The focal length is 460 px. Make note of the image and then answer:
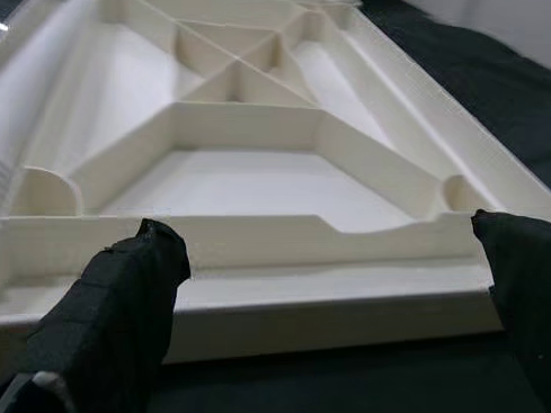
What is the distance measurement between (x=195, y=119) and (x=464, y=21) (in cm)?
62.6

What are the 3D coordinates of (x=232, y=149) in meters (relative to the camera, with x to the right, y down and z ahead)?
(-0.026, -0.036, 0.294)

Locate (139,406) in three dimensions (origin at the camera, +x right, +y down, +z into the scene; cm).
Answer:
(-2.2, 3.3, 7.9)

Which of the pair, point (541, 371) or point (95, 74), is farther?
point (95, 74)

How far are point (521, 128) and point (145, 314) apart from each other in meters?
0.43

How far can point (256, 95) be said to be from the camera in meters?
0.33

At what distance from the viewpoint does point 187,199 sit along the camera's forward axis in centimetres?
25.0

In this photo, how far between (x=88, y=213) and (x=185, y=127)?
3.29 inches

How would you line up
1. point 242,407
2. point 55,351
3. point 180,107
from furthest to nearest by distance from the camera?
point 180,107
point 242,407
point 55,351

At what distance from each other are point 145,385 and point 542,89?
599 mm

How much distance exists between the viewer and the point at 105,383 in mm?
68

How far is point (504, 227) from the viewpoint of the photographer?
3.62 inches

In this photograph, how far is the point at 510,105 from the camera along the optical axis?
46.9 centimetres

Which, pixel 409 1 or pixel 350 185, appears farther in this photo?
pixel 409 1

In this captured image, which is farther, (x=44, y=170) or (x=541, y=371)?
(x=44, y=170)

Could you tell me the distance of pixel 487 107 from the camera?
445 millimetres

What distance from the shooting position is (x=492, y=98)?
475mm

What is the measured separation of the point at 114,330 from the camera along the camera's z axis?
0.07 m

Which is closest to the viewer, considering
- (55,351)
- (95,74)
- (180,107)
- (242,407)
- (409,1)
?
(55,351)

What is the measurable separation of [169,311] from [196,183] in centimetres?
17.3

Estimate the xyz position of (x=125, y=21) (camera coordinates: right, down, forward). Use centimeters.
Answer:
(-13.4, -16.7, 42.1)

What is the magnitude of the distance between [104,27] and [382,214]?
1.013 ft

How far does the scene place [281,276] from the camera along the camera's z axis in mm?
203
